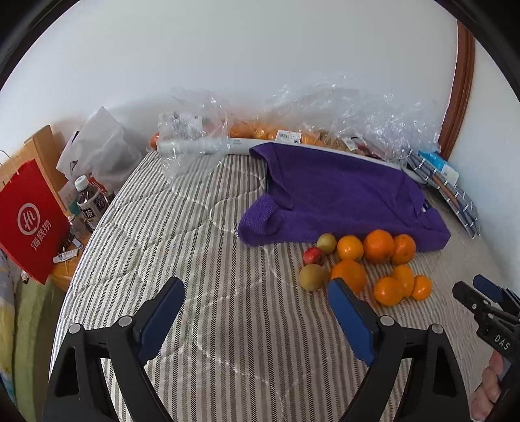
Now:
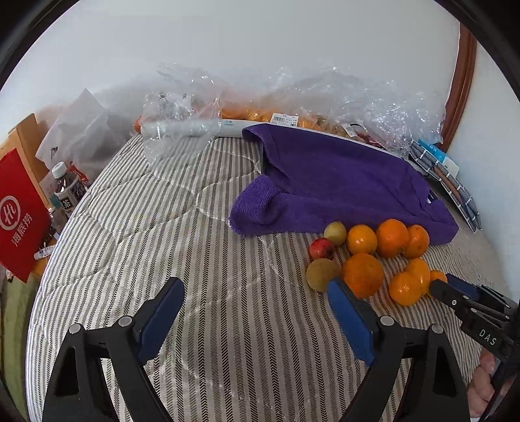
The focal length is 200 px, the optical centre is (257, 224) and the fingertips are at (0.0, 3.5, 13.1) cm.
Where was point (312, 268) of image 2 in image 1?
[304, 272]
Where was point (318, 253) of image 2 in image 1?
[310, 260]
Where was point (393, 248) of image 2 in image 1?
[379, 256]
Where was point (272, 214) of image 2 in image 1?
[272, 227]
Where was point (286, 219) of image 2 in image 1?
[285, 232]
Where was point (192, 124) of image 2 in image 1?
[204, 144]
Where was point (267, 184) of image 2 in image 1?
[268, 203]
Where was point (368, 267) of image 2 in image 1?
[353, 272]
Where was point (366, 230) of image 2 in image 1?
[354, 240]
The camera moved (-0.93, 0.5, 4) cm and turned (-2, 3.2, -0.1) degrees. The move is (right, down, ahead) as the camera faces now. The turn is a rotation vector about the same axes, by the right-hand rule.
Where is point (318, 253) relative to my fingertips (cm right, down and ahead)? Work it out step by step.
Same point in image 1: (310, 260)
Lens distortion: small
With the camera's turn undone = (310, 260) rotated by (2, -3.2, 0.1) degrees = (298, 252)
Shift in x = 298 - 318 = -20 px
Pixels from centre = 298 - 257 = 41 px
Depth = (focal length * move right - pixels from centre * move ahead) / shift = (200 * (-0.93) - 41 * 4) / (-20) = (-186 - 164) / (-20) = -350 / (-20) = 17.5 cm
Right of the camera ≈ 5.5 cm
Down from the camera ≈ 2.6 cm
Offset = (right, down, depth) - fingertips = (5.5, 2.6, 17.5) - (0.0, 3.5, 13.1) = (5.5, -0.9, 4.4) cm
Between the fingers? no
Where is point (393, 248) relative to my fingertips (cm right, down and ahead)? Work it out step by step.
Same point in image 1: (379, 256)
Lens distortion: too large to triangulate
Depth ≈ 16.9 cm
Right of the camera ≈ 14.0 cm
Down from the camera ≈ 2.5 cm
Offset = (right, down, depth) - fingertips = (14.0, 2.5, 16.9) - (0.0, 3.5, 13.1) = (14.0, -1.0, 3.8) cm
Between the fingers? no
